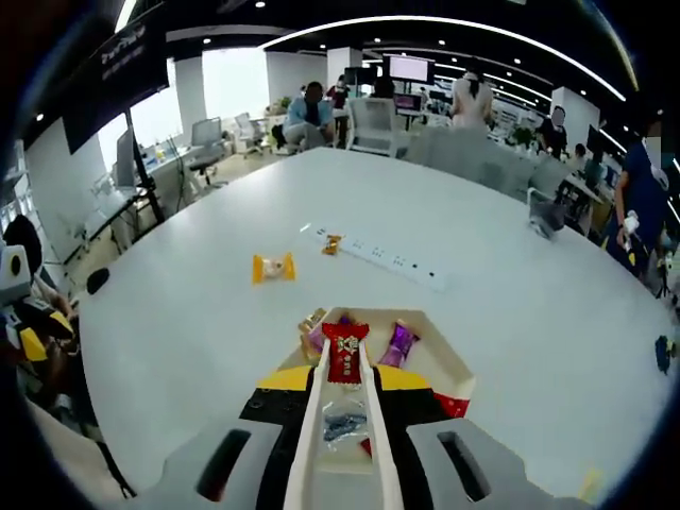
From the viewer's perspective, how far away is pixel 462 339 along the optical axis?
26.9 centimetres

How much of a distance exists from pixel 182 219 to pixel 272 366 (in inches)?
21.59

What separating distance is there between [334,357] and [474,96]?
1898 mm

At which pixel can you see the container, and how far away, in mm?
(446, 359), 232 mm

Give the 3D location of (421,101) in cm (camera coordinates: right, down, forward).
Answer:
(91.7, -192.7, 206.2)

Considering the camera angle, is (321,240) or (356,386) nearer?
(356,386)

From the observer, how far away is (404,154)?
1.777 m

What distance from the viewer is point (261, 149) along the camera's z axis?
373.9 centimetres

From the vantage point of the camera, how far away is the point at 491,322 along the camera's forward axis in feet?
0.933

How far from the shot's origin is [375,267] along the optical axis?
38.0 cm

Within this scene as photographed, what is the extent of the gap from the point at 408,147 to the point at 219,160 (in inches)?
81.55

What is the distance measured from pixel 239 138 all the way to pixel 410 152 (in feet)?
11.480

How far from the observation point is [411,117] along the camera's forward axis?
2.319 metres

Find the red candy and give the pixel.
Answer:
[344, 353]

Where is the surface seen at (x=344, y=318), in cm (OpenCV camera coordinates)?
(0.0, 6.9, 27.4)

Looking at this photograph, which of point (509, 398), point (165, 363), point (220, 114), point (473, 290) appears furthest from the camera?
point (220, 114)

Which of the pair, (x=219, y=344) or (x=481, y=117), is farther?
(x=481, y=117)

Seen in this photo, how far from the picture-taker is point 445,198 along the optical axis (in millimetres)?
594

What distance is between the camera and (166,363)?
0.747 ft
